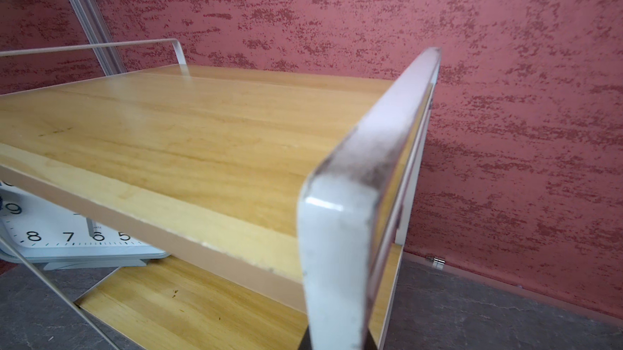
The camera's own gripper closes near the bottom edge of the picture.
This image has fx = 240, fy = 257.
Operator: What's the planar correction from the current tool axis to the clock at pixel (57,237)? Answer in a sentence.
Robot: The gripper should go 0.278 m to the left and 0.049 m down.
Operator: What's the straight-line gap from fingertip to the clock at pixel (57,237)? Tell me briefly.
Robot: roughly 0.312 m
